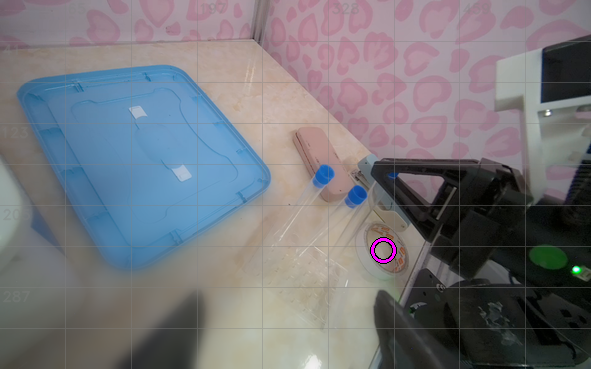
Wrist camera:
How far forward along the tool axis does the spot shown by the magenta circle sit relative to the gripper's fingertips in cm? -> 22.4 centimeters.
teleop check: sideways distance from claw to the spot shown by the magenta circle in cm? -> 17.9 centimeters to the right.
